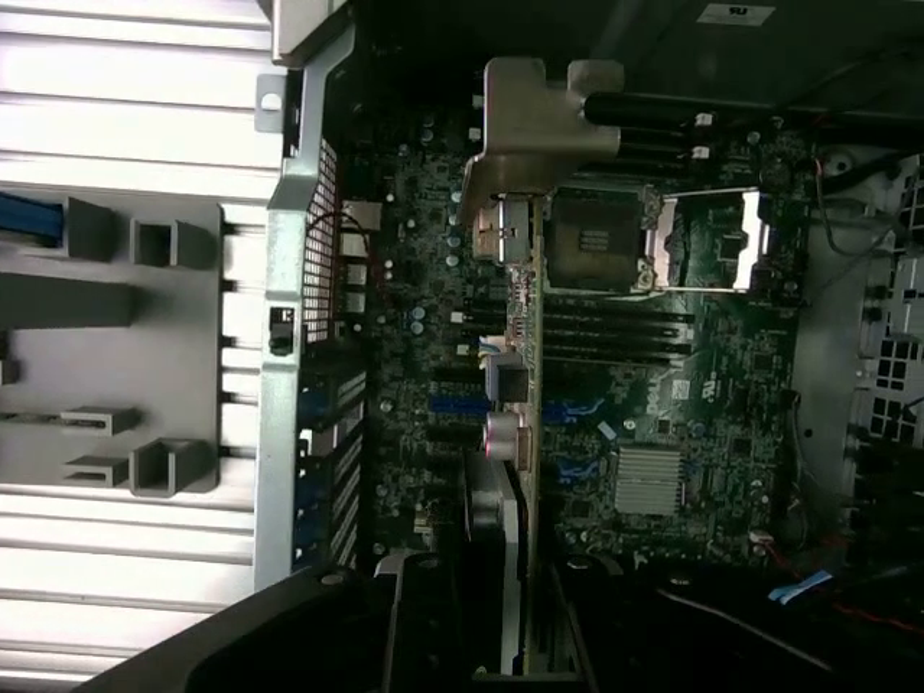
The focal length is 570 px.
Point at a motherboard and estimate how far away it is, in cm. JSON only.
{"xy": [666, 364], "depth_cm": 38.0}
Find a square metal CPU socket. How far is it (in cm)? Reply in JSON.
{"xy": [595, 238], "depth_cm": 37.5}
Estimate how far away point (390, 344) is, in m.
0.384
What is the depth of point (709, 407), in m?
0.385
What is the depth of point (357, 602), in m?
0.097
